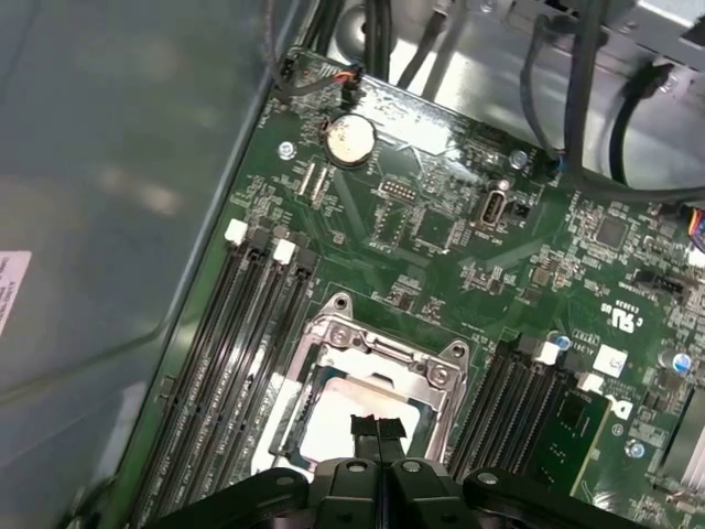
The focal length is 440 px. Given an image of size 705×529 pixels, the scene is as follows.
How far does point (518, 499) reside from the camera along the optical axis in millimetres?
103

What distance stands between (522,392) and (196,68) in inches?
7.03

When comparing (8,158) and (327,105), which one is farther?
(327,105)

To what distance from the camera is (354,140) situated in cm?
18.5

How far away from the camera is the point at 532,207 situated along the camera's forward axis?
0.638 feet

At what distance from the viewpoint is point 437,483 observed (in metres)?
0.107

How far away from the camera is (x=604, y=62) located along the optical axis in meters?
0.206

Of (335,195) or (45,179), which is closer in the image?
(45,179)

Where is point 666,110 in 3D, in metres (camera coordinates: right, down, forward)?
(0.152, -0.077, 0.208)

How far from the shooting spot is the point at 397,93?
0.191m

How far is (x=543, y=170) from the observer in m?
0.193

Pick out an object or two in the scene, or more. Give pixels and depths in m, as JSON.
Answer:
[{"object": "motherboard", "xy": [441, 220], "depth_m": 0.194}]

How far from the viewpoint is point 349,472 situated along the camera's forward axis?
0.371ft

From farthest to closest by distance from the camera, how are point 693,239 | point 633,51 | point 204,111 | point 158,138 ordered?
point 633,51, point 693,239, point 204,111, point 158,138

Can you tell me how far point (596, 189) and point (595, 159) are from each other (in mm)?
34

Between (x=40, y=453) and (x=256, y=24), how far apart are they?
0.517 feet

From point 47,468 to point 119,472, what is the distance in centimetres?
5.9

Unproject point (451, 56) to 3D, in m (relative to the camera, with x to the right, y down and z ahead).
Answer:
(0.047, -0.101, 0.206)
